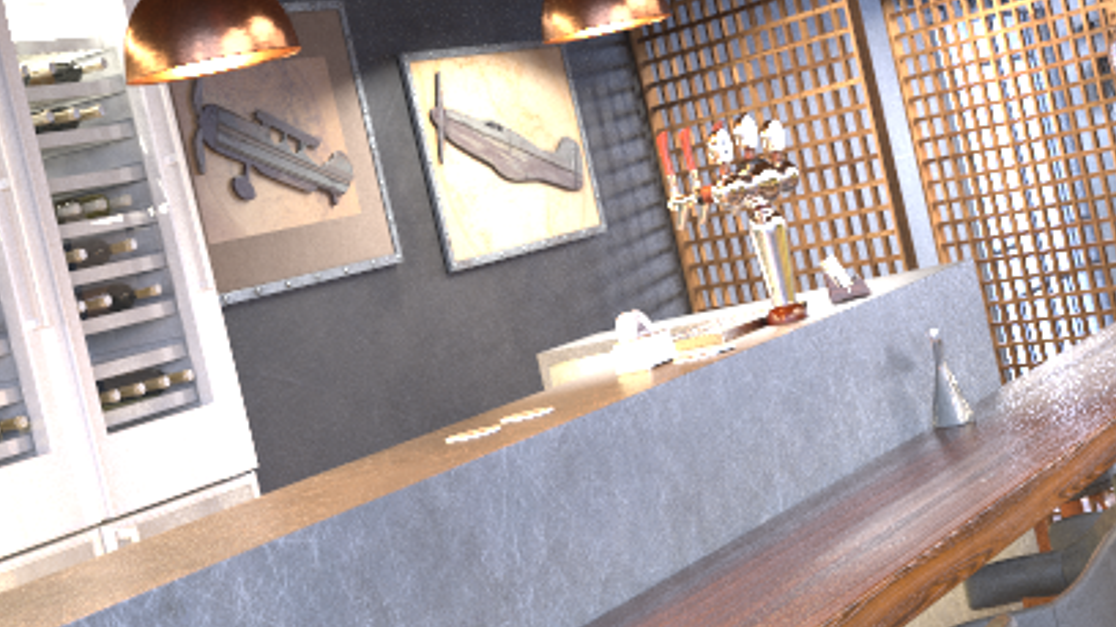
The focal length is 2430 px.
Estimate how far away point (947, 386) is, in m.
5.024
